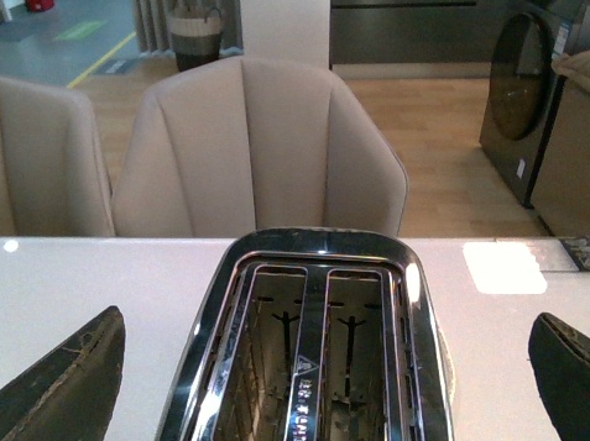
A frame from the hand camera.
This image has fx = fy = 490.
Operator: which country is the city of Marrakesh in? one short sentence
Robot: Marrakesh is in Morocco.
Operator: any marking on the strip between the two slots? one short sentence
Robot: Yes, there's a light triangular warning symbol with some small print on it.
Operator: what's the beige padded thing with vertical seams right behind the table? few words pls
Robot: an upholstered chair
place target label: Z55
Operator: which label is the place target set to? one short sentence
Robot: The place target is set to Z55.
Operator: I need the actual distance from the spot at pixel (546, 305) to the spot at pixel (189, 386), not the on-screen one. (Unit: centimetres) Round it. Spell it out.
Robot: Forty-nine centimetres.
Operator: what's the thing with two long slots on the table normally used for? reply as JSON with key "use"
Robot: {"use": "toasting bread"}
